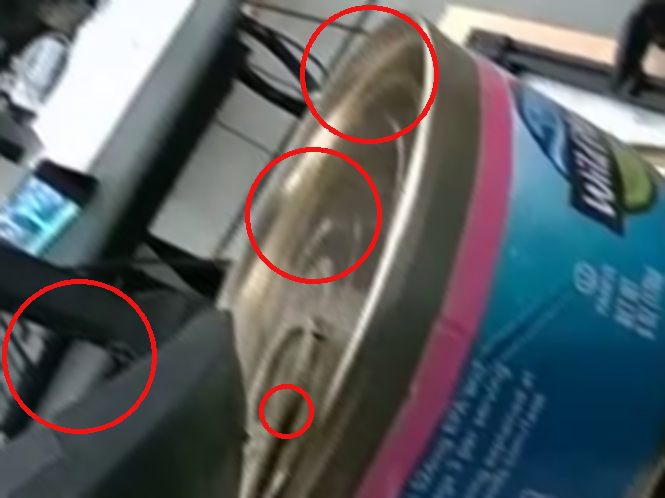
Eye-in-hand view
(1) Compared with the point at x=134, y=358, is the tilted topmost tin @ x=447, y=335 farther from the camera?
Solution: no
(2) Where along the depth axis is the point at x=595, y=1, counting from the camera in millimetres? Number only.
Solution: 2054
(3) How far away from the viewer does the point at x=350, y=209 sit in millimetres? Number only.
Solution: 123
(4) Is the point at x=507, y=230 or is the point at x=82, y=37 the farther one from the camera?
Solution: point at x=82, y=37
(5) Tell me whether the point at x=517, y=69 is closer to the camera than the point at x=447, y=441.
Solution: no
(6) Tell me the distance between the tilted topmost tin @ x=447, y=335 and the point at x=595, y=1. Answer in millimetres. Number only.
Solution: 2162
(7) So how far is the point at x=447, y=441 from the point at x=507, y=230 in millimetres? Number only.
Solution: 25
